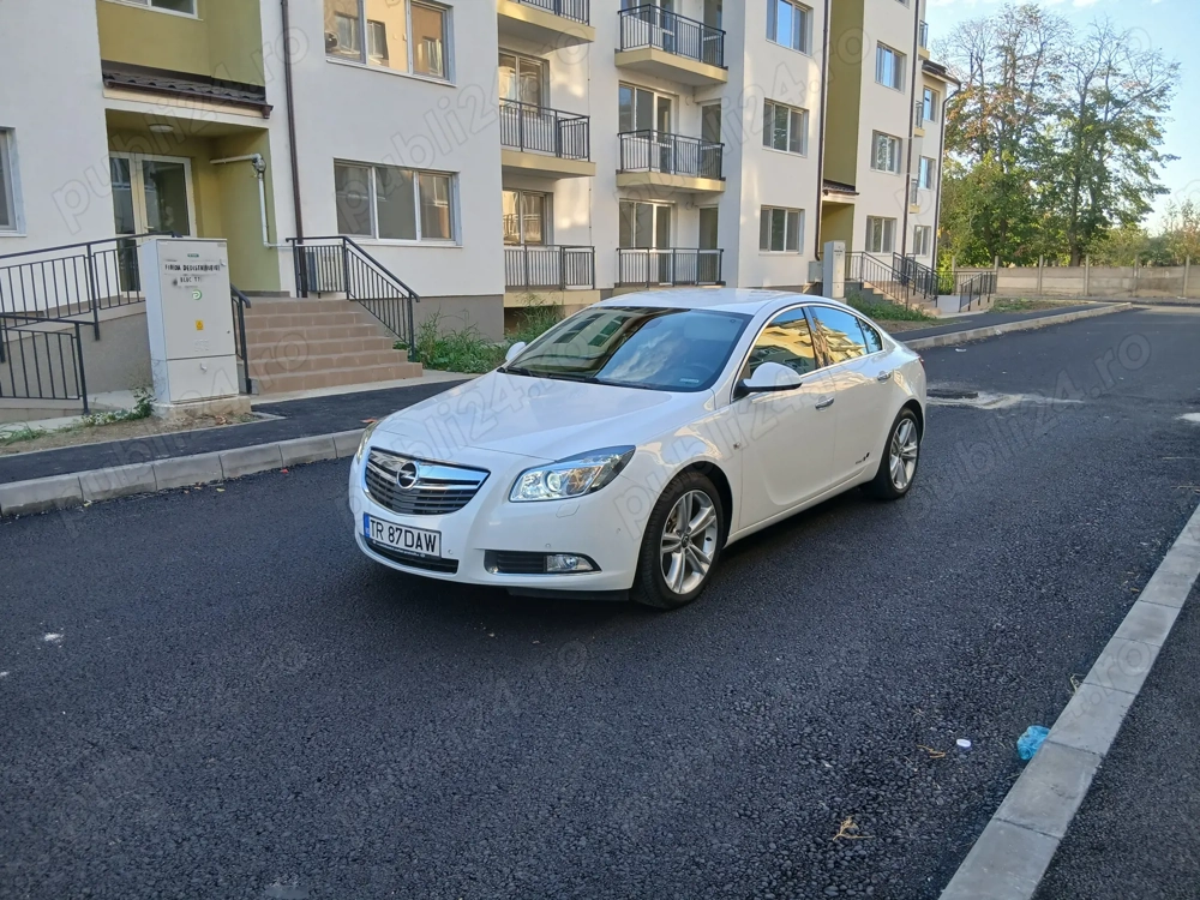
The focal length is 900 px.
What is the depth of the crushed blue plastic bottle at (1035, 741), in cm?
296.2
